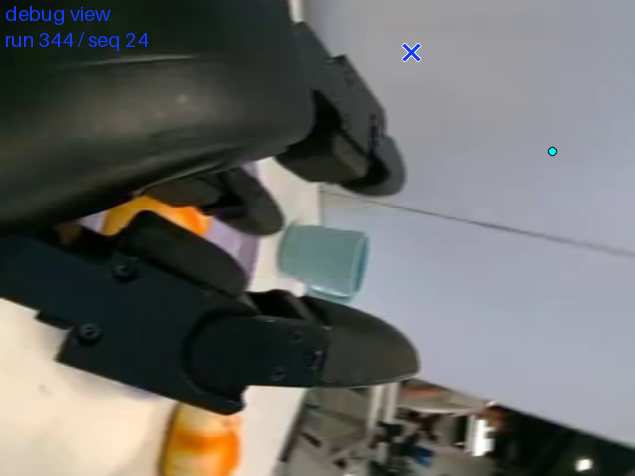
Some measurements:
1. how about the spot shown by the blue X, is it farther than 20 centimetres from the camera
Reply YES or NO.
YES
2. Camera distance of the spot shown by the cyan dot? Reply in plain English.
Estimated at 44.5 centimetres.
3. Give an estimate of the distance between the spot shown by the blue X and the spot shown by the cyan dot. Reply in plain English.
Estimated: 17.8 centimetres.
